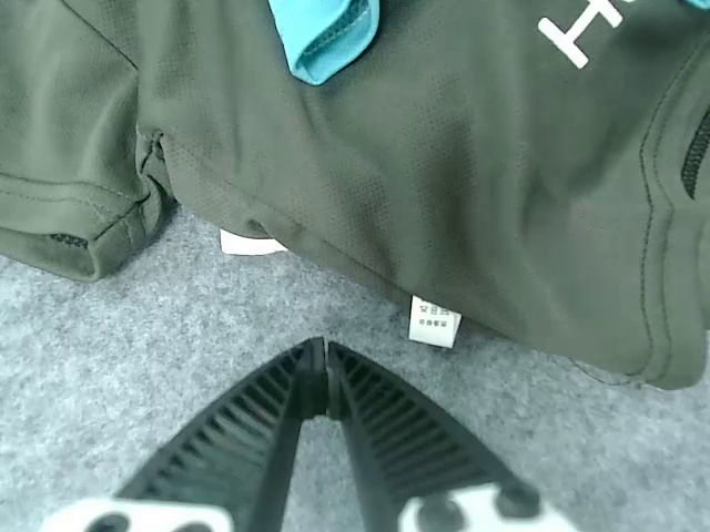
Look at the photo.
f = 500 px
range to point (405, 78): 14.4 centimetres.
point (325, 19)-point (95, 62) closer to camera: Point (325, 19).
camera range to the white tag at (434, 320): 15.6 centimetres.
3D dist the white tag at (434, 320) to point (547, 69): 7.9 centimetres.
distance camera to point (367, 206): 14.8 centimetres.
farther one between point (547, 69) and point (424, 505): Point (547, 69).
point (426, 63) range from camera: 14.2 centimetres.
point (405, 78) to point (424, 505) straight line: 11.4 centimetres.
